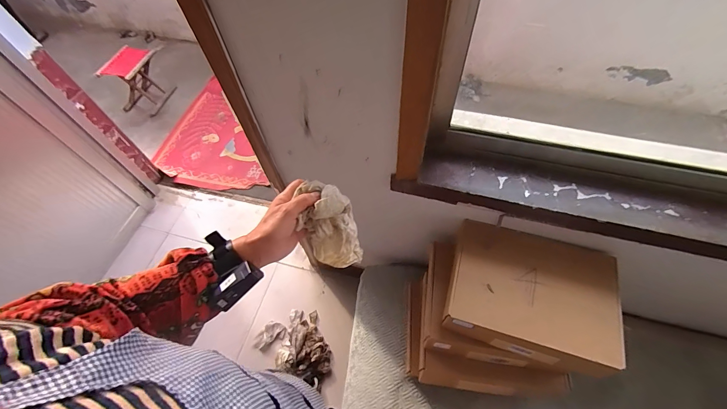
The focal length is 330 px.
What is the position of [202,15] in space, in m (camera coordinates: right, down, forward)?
(-0.306, -0.360, 0.636)

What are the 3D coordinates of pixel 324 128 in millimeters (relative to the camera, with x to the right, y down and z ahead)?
(-85, -164, 719)

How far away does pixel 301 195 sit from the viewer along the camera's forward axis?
0.50 metres

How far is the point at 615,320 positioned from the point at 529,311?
16.9 cm

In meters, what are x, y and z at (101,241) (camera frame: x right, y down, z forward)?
(-1.218, 0.173, 1.549)

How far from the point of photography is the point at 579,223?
706mm

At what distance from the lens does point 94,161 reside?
1.49 m

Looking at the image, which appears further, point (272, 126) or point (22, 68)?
point (22, 68)

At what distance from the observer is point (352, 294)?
57.46 inches

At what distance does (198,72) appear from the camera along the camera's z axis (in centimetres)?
232.3

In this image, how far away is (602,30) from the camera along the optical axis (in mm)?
1616

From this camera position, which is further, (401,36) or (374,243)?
(374,243)

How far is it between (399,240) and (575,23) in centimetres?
144.6

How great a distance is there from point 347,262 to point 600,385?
0.87 m

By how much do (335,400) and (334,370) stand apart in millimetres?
104

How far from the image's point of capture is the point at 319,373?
130.6 cm

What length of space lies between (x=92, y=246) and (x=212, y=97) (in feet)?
3.63

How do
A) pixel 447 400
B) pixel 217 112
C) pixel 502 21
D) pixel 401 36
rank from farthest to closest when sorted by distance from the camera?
pixel 217 112 → pixel 502 21 → pixel 447 400 → pixel 401 36

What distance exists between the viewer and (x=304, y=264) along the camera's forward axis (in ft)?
5.08

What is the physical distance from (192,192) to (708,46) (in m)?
2.60

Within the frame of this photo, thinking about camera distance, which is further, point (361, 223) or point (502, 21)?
point (502, 21)

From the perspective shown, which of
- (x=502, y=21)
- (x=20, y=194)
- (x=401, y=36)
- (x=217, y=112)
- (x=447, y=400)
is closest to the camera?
(x=401, y=36)

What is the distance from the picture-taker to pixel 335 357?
4.441ft
